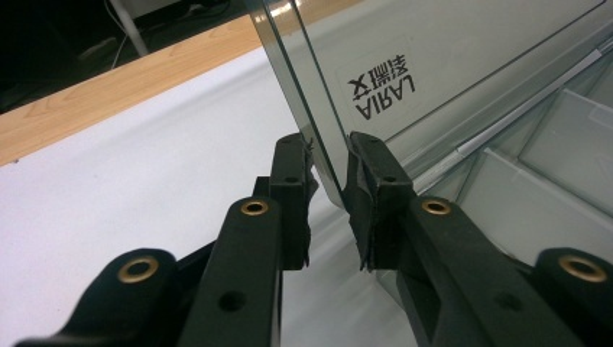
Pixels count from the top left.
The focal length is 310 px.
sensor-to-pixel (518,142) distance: 14 centimetres.
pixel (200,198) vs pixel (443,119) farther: Pixel (200,198).
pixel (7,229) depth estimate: 15 centimetres.
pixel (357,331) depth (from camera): 11 centimetres.
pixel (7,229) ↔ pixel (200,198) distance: 10 centimetres.
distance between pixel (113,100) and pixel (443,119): 25 centimetres.
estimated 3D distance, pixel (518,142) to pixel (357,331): 11 centimetres.
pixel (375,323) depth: 11 centimetres.
